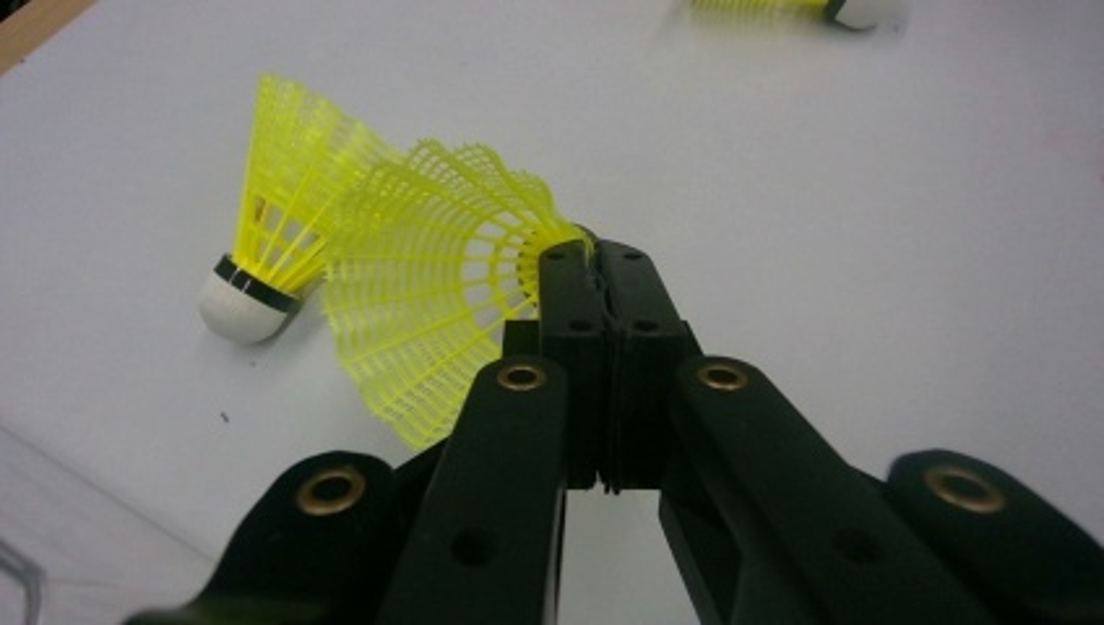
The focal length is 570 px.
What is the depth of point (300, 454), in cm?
17.5
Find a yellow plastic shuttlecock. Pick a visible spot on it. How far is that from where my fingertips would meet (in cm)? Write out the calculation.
Where the fingertips would meet: at (576, 287), depth ≈ 10.8 cm
Yellow plastic shuttlecock: at (316, 149), depth ≈ 17.3 cm
Forward = object depth - fingertip depth = 17.3 - 10.8 = 6.5 cm
Right of the fingertips ≈ -7.7 cm
Down from the fingertips ≈ -4.6 cm
Total distance = √(forward² + right² + down²) = √(6.5² + (-7.7)² + (-4.6)²) = 11.1 cm
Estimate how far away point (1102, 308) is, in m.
0.17
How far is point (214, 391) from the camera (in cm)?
18.9
